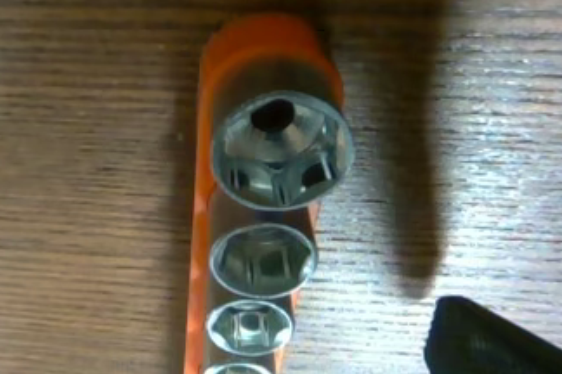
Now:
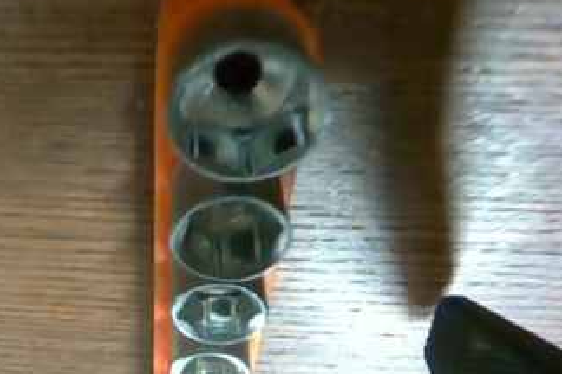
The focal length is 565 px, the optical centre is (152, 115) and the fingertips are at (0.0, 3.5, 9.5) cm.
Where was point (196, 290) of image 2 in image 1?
[229, 305]
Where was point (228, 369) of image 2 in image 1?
out of view
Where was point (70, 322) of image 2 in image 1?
[105, 333]
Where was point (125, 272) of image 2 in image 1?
[159, 287]
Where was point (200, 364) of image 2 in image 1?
out of view
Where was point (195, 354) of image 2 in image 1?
[225, 363]
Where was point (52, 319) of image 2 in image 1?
[89, 330]
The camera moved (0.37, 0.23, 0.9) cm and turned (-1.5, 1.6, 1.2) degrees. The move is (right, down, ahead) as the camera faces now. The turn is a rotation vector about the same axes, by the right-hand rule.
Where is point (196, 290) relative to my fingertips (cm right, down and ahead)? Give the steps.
Match in image 1: (229, 305)
Lens distortion: small
Corrected for the turn = (229, 305) rotated by (1.5, -1.6, -1.2) degrees = (216, 287)
Parallax in x = 216 - 196 = 20 px
Pixels from centre = 216 - 152 = 64 px
Depth = (focal length * move right - pixels from centre * move ahead) / parallax = (565 * 0.37 - 64 * 0.9) / 20 = (209.05 - 57.6) / 20 = 151.45 / 20 = 7.6 cm
Right of the camera = (x - centre x) * depth / focal length = (196 - 152) * 7.6 / 565 = 0.6 cm
Down from the camera = (y - centre y) * depth / focal length = (290 - 115) * 7.6 / 565 = 2.4 cm
Offset = (right, down, depth) - fingertips = (0.6, 2.4, 7.6) - (0.0, 3.5, 9.5) = (0.6, -1.1, -1.9) cm
If I closed now, would that point be between the fingertips? no
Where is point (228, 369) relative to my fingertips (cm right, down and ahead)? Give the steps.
Match in image 1: out of view, so can't triangulate
Depth ~ 7.8 cm
Right of the camera = (x - centre x) * depth / focal length = (228 - 152) * 7.8 / 565 = 1.0 cm
Down from the camera = (y - centre y) * depth / focal length = (369 - 115) * 7.8 / 565 = 3.5 cm
Offset = (right, down, depth) - fingertips = (1.0, 3.5, 7.8) - (0.0, 3.5, 9.5) = (1.0, 0.0, -1.7) cm
If I closed now, would that point be between the fingertips? yes
